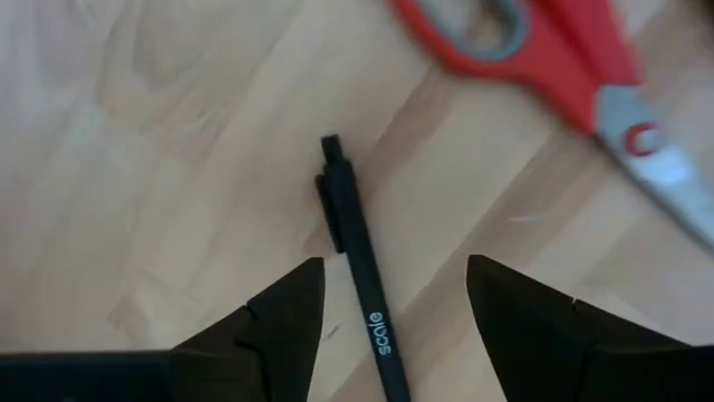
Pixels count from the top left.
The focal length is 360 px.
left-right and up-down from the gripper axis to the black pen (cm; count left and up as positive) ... +1.8, +2.2
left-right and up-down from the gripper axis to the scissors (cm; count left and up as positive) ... -5.0, +6.1
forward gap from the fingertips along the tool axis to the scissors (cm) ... 1.9
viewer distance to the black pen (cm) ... 11.9
